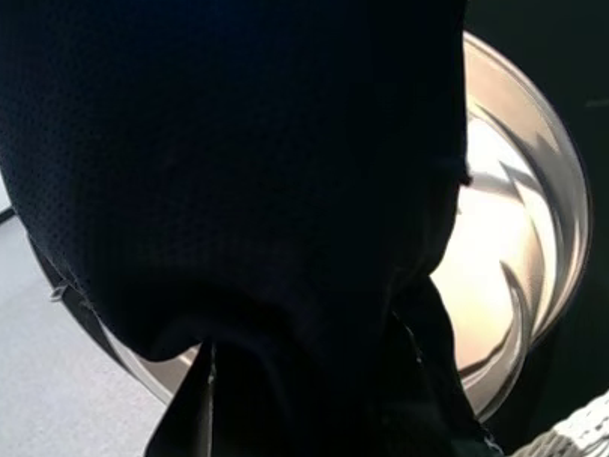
(1) Please verify whether the lens is less than 7 inches from the cloth at (206, 116).
Solution: yes
(2) So how far away from us is the spot at pixel (572, 400) in this picture? (in inches) No need to be exact. Write numbers in words.
Solution: fifteen inches
(3) Which is at less depth: the spot at pixel (524, 450) or the spot at pixel (340, 284)?
Solution: the spot at pixel (340, 284)
(4) Give me the depth of the spot at pixel (328, 0). (in inches) No need to be exact. Write numbers in words.
Solution: three inches
(5) How far away does the spot at pixel (197, 107) sit from the point where this was shot? (in inches) No need to be exact. Write numbers in words.
Solution: three inches
(6) Checking: how far is the spot at pixel (281, 9) from my camera right now? (in inches) No need to be exact. Write numbers in words.
Solution: three inches
(7) Please report the distance between the lens and the spot at pixel (196, 0). (in inches) No need to be exact. Write numbers in words.
Solution: three inches
